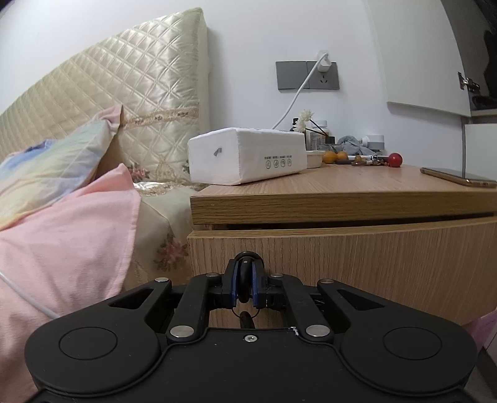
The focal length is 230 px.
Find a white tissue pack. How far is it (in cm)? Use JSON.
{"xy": [232, 156], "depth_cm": 22.5}
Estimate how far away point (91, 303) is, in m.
0.150
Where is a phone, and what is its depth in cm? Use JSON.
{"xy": [442, 174], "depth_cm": 23.4}
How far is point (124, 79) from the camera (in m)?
0.472
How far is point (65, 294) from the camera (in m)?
0.132
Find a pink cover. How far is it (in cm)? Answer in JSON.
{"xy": [68, 254], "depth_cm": 16.1}
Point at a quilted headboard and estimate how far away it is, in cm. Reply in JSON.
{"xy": [152, 69], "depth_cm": 46.7}
